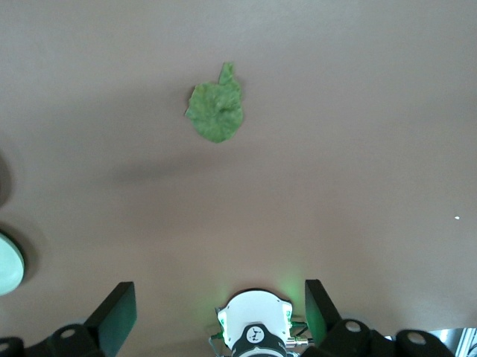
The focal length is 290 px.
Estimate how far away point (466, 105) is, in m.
0.520
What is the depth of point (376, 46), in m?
0.472
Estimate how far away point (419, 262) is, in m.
0.683
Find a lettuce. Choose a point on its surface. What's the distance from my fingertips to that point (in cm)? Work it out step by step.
Where the fingertips would meet: at (221, 284), depth ≈ 16.4 cm
Lettuce: at (216, 111), depth ≈ 50.0 cm
Ahead = object depth - fingertip depth = 50.0 - 16.4 = 33.6 cm
Right of the fingertips ≈ -3.0 cm
Down from the fingertips ≈ -17.7 cm
Total distance = sqrt(ahead^2 + right^2 + down^2) = sqrt(33.6^2 + (-3.0)^2 + (-17.7)^2) = 38.1 cm
